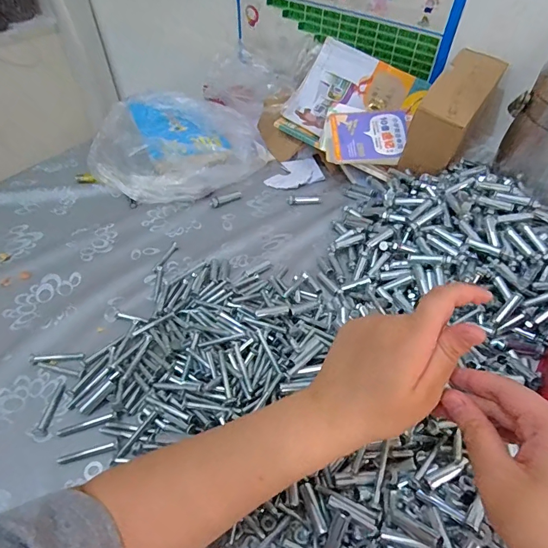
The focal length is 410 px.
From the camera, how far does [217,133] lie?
29.03 inches

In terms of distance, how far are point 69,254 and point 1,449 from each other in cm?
26.8

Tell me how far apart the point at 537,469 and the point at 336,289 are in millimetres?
329

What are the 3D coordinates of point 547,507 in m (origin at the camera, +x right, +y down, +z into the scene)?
(0.131, 0.112, 0.195)

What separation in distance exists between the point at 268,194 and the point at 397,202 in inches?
8.19

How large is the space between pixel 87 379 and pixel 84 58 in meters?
1.254

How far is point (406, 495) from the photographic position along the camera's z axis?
334 mm

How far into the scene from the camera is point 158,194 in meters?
0.641

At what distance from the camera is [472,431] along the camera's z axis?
23.6 cm

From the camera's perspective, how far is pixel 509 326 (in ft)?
1.543

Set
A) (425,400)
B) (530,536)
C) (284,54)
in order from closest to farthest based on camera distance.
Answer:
(530,536)
(425,400)
(284,54)

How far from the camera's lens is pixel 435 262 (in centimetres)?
49.9

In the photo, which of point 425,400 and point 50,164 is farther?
point 50,164

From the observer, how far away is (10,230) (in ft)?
1.949

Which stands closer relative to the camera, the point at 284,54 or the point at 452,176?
the point at 452,176

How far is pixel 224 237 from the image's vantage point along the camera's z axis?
59.6 centimetres

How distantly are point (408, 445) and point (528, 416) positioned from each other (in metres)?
0.148

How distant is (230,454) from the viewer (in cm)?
26.8

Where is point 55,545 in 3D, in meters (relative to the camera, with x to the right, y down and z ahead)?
(-0.123, 0.153, 0.230)

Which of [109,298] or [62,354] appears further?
[109,298]

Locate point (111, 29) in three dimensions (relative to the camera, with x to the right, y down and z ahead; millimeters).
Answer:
(-475, -716, 1189)

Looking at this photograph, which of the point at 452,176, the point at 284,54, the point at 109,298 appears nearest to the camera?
the point at 109,298

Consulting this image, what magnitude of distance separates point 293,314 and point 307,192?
0.895 ft
